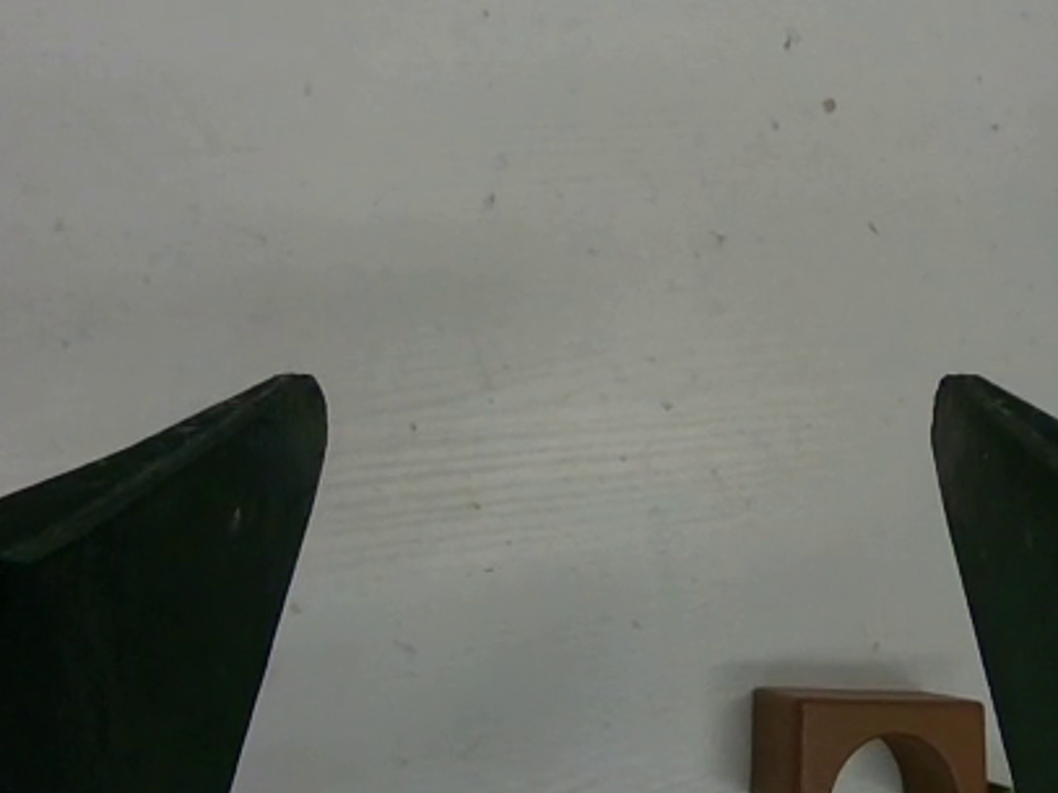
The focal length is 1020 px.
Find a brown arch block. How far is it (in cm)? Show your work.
Pixel: (804, 731)
Opposite edges: (752, 754), (983, 754)
Size in the image = 983 - 752 = 231 px
Actual size: about 6.6 cm
Depth = focal length * actual size / size in the image = 1020 * 6.6 / 231 = 29.1 cm
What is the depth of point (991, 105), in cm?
38.9
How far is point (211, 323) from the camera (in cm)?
27.3
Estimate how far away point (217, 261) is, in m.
0.277
